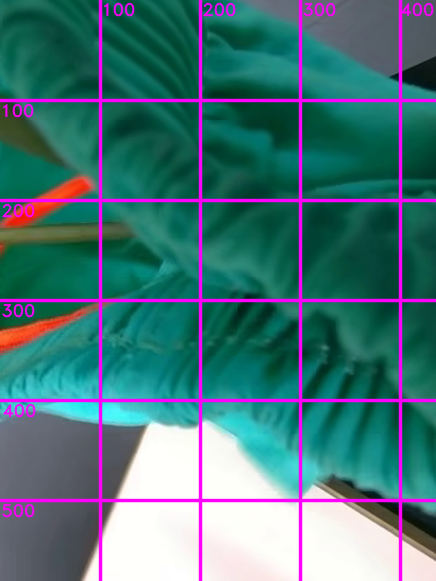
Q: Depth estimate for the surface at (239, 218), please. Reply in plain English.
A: The camera is separated from the surface at (239, 218) by 69 millimetres.
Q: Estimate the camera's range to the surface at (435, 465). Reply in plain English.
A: The range from the camera to the surface at (435, 465) is 63 millimetres.
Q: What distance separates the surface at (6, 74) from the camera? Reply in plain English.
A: The surface at (6, 74) appears at a camera distance of 72 millimetres.
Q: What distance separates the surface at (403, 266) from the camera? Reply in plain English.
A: The photo places the surface at (403, 266) at a depth of 68 millimetres.
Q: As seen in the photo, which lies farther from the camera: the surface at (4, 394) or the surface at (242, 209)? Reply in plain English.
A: Of the pair the surface at (4, 394) and the surface at (242, 209), the one farther out is the surface at (4, 394).
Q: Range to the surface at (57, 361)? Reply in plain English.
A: The range from the camera to the surface at (57, 361) is 86 millimetres.
